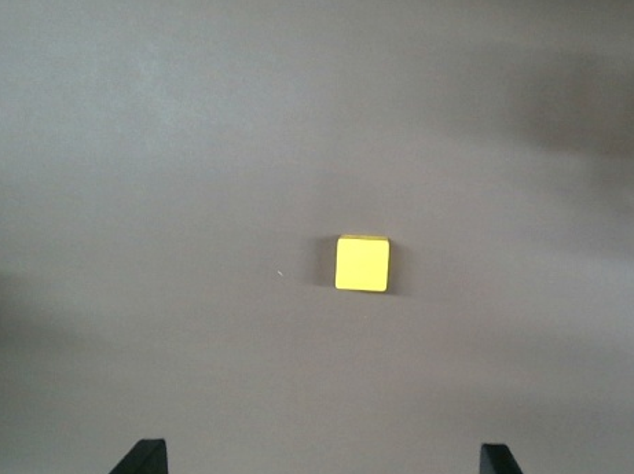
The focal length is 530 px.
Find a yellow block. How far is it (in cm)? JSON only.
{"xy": [362, 254], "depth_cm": 51.3}
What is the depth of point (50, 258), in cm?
57.4
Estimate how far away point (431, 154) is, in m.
0.549
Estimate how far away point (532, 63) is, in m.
0.535
